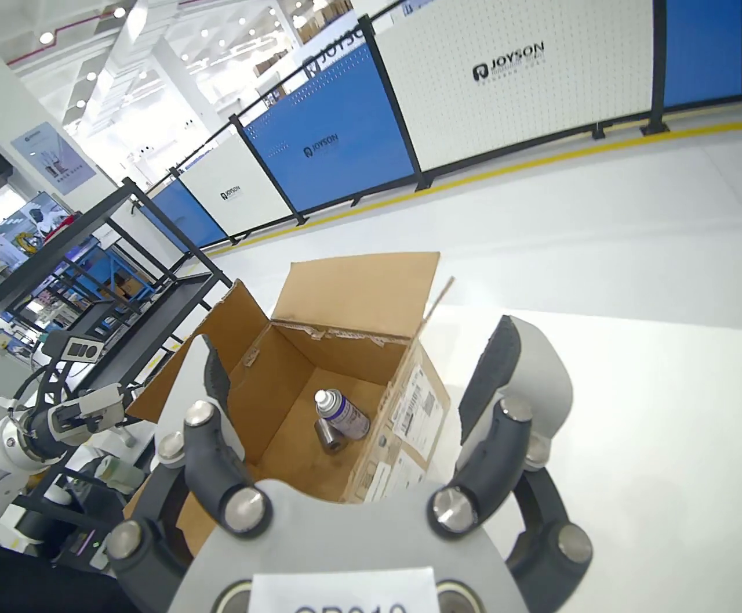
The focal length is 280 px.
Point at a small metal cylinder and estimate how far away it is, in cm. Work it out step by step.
Location: (331, 437)
Edges: (316, 421), (340, 450)
Size in pixels = √((340 − 316)² + (450 − 421)²) = 38 px
True size ≈ 5.8 cm
Distance from the camera = focal length × true size / size in pixels = 280 × 5.8 / 38 = 42.7 cm
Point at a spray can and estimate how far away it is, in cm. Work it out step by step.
Location: (333, 407)
Edges: (331, 424), (350, 403)
Size in pixels = √((350 − 331)² + (424 − 403)²) = 28 px
True size ≈ 4.0 cm
Distance from the camera = focal length × true size / size in pixels = 280 × 4.0 / 28 = 40.0 cm
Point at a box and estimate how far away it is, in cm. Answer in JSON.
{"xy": [346, 324], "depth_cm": 40.9}
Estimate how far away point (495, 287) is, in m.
1.33
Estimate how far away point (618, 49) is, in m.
1.28
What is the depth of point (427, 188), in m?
2.33
